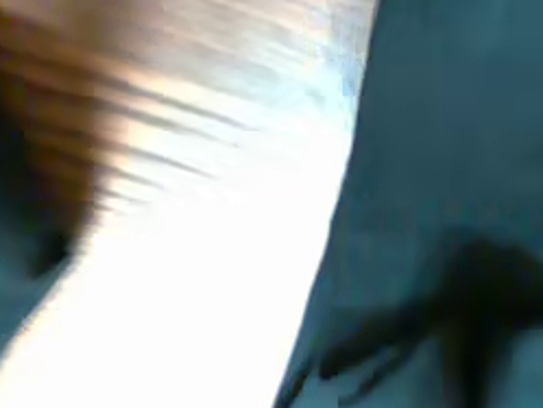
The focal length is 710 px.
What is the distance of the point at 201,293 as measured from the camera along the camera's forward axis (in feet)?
0.575

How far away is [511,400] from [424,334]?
2.5 centimetres

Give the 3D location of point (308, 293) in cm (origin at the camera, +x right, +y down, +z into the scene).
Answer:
(0.9, 2.1, 16.6)

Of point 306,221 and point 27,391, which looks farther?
point 27,391

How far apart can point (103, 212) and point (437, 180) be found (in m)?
0.078

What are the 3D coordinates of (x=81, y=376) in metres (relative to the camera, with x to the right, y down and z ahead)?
(-0.054, 0.050, 0.204)

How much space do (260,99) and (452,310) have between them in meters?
0.063

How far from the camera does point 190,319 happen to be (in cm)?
18.1

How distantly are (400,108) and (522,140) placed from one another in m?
0.024

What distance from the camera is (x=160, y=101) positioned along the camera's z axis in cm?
15.0

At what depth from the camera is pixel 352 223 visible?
0.152 meters

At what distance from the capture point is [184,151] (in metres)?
0.155

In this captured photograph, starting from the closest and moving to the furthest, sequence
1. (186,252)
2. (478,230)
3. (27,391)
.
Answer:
1. (478,230)
2. (186,252)
3. (27,391)

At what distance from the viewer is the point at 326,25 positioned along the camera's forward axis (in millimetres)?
132

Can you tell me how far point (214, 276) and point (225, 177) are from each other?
0.091 ft

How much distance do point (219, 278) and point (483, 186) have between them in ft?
0.218

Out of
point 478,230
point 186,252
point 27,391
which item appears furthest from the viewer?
point 27,391

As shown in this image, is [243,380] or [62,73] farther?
[243,380]

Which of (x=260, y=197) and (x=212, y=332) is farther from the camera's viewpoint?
(x=212, y=332)

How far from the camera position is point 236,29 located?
0.451 feet

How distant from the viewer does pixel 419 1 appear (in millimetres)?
125

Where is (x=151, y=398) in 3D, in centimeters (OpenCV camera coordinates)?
(-3.4, 5.6, 20.2)

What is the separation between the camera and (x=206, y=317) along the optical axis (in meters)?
0.179
